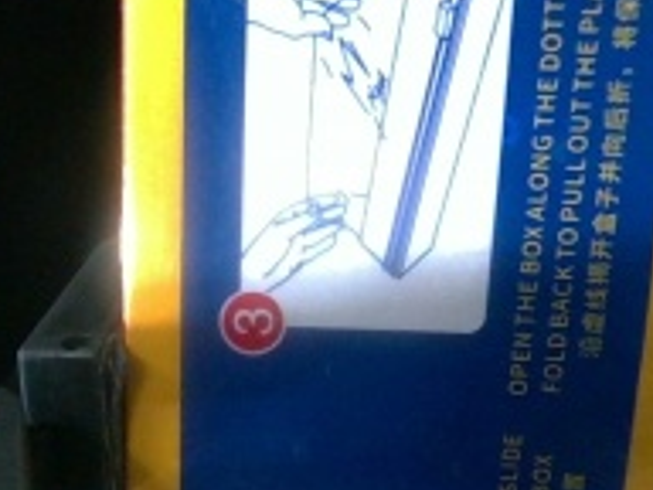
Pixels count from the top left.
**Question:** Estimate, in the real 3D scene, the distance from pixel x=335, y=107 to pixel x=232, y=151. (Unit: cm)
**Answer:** Roughly 1.1cm.

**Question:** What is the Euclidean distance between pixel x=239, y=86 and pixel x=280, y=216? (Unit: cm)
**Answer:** Roughly 1.3cm.

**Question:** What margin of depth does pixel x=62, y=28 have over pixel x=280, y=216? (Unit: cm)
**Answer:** Roughly 68.3cm.

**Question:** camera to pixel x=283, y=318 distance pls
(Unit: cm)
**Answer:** Roughly 7.5cm.

